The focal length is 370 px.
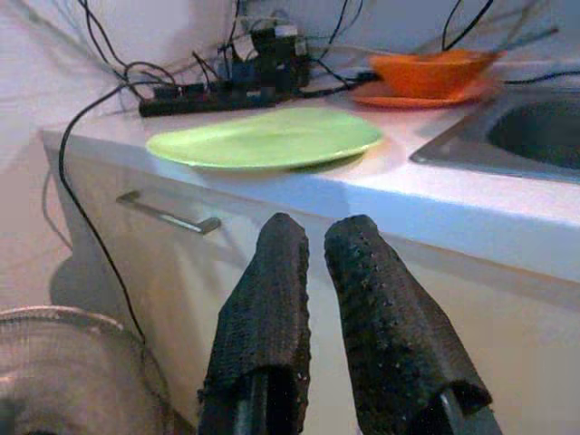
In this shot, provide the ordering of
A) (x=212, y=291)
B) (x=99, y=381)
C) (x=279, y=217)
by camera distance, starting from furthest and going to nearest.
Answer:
(x=99, y=381)
(x=212, y=291)
(x=279, y=217)

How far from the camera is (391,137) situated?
15.49 inches

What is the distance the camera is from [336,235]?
9.2 cm

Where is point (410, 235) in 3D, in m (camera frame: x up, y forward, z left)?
(-0.016, 0.256, -0.085)

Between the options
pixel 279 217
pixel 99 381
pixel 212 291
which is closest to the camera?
pixel 279 217

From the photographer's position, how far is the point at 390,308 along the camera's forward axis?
0.064m

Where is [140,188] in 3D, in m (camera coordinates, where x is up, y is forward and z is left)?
(0.035, 0.518, 0.213)

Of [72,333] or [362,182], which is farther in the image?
[72,333]

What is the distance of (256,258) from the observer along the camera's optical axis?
8.3 cm

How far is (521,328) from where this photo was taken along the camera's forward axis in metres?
0.244

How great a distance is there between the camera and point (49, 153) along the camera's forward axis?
0.689 meters

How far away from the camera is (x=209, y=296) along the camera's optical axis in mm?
549

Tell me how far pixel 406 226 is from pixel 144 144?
0.354m

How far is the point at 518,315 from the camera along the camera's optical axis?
0.240m

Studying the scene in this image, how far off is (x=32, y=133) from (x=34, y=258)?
24.0 cm

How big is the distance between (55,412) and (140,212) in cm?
39.3

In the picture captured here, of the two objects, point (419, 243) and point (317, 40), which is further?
point (317, 40)

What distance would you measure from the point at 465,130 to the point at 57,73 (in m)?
0.709

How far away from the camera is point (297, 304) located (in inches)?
2.64

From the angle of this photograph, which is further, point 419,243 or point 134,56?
point 134,56

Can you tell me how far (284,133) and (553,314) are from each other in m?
0.308

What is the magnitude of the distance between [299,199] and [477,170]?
0.469ft

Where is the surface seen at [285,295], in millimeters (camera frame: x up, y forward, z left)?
(-15, 68, 1)
